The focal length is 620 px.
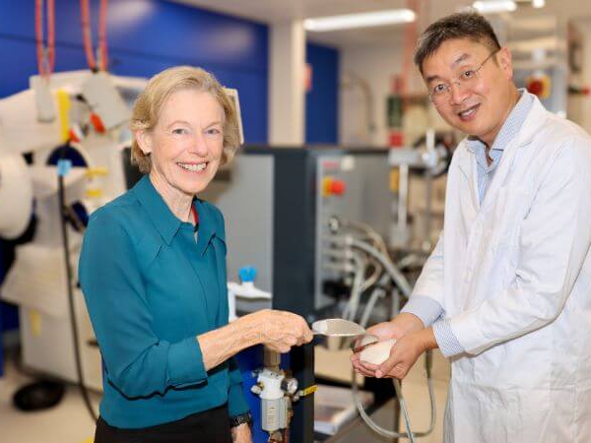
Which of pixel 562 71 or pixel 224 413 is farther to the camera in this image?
pixel 562 71

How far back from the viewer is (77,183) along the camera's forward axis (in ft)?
10.3

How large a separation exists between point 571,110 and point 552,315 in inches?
112

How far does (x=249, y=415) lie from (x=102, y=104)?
1787mm

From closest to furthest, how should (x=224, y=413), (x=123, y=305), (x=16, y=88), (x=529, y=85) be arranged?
(x=123, y=305) → (x=224, y=413) → (x=529, y=85) → (x=16, y=88)

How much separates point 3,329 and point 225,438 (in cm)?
348

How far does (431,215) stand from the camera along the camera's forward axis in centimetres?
309

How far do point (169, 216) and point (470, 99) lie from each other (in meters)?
0.65

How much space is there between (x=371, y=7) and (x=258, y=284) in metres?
4.64

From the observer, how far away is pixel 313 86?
7903mm

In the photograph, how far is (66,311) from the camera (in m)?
3.26

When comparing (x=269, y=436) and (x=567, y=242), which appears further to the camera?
(x=269, y=436)

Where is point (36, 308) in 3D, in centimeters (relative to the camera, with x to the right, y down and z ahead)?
(-139, 47, 336)

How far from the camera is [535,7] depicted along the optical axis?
5175mm

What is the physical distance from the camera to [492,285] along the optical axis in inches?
49.8

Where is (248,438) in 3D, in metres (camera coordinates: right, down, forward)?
(-0.10, 0.46, 1.32)

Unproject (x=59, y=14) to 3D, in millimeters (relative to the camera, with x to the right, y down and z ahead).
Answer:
(-1653, -1453, 4386)

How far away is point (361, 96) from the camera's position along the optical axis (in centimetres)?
831

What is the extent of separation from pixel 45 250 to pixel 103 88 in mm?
1158

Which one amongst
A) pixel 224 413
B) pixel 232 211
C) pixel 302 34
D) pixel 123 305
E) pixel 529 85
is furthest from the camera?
pixel 302 34

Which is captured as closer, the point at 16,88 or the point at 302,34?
the point at 16,88

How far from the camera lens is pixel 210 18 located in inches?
232

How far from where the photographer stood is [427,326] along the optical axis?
1433mm
